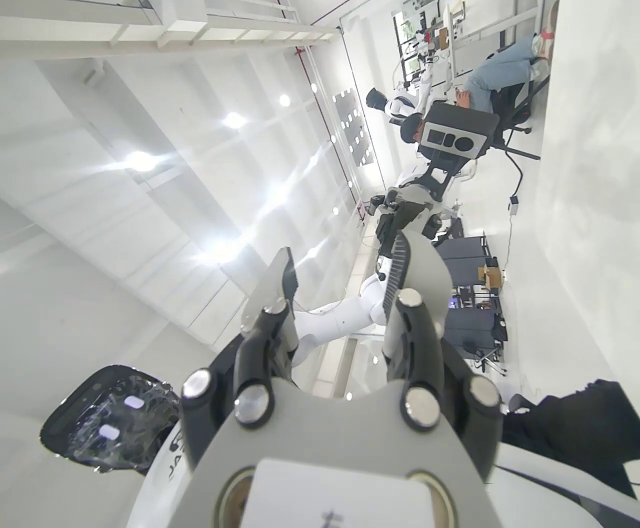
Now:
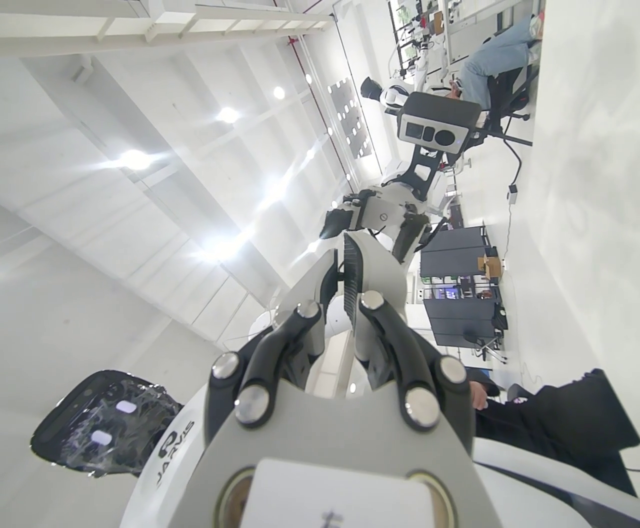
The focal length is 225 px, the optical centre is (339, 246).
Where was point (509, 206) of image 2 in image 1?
[510, 217]
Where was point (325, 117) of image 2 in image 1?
[329, 125]
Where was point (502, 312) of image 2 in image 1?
[502, 323]
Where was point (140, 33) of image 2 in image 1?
[152, 39]
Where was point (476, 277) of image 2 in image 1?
[476, 287]
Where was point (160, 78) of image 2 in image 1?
[169, 83]
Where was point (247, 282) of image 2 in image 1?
[246, 285]
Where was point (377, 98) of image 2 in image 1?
[382, 108]
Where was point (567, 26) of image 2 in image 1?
[574, 46]
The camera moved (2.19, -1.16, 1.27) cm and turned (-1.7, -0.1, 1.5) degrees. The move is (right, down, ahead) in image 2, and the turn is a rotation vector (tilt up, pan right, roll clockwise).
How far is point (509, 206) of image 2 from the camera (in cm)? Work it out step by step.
In image 1: (510, 217)
Lens distortion: small
Without the rotation = (510, 217) rotated by (1.7, 0.1, -1.5) degrees = (510, 206)
Disparity in x = 510 - 509 = 1 px, too small to triangulate
Estimated depth: about 301.5 cm
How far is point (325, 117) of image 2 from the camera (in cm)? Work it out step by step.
In image 1: (329, 125)
Lens distortion: small
Without the rotation = (329, 125) rotated by (1.7, 0.1, -1.5) degrees = (326, 117)
Disparity in x = 326 - 325 = 1 px, too small to triangulate
Estimated depth: about 663.0 cm
